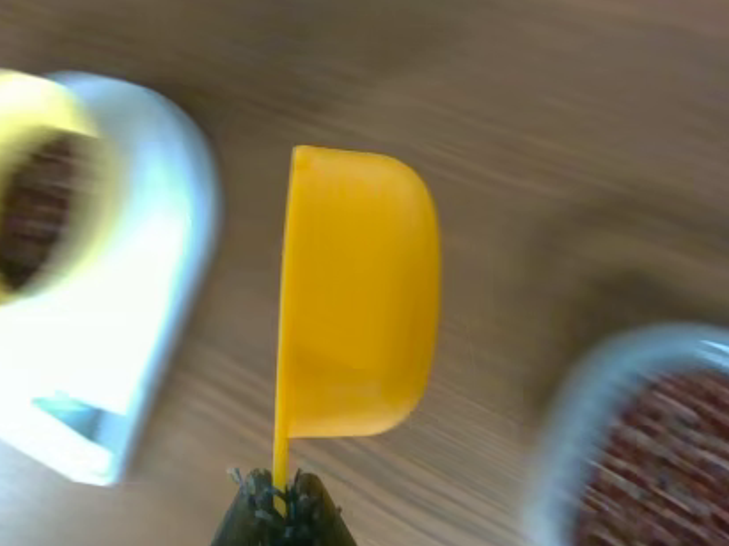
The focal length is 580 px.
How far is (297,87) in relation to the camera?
330 mm

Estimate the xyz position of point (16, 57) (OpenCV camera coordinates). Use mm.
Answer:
(-240, -149, 372)

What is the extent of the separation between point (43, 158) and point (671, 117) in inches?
12.71

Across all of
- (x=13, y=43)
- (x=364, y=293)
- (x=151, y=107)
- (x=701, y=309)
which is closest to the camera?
(x=364, y=293)

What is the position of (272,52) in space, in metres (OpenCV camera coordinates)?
(-0.055, -0.129, 0.336)

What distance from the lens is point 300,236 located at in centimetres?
10.2

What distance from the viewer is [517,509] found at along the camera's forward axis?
28.0 cm

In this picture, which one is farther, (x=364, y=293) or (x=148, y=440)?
(x=148, y=440)

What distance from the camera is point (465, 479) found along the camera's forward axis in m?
0.29

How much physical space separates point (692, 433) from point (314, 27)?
272 millimetres

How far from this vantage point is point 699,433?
22.9 centimetres

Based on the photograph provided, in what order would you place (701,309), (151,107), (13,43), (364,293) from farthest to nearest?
(13,43), (151,107), (701,309), (364,293)

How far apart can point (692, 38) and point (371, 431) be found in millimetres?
279

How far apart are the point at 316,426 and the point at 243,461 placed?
22.3cm

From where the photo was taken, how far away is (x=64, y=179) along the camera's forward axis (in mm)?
298

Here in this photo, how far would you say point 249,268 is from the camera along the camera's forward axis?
12.63 inches

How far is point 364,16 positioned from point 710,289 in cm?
22.3

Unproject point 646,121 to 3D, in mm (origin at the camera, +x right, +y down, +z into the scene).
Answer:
(133, -72, 295)

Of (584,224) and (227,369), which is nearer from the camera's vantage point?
(584,224)

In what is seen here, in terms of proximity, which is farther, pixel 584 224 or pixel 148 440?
pixel 148 440

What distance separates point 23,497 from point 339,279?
1.105 ft

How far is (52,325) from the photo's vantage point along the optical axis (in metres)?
0.31

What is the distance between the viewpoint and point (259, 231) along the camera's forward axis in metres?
0.32
